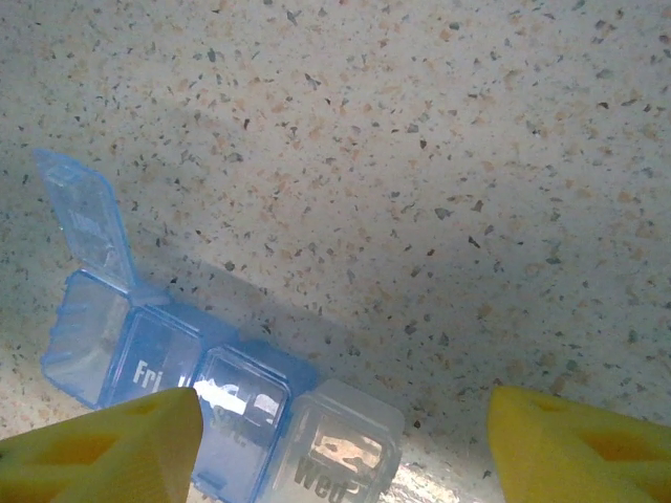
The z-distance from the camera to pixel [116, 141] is 15.5 cm.
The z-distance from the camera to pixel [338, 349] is 12.5 cm.
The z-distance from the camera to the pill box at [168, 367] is 11.9 cm.
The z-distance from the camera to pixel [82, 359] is 13.3 cm.
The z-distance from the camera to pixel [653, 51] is 10.3 cm.
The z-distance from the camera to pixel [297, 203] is 13.1 cm.
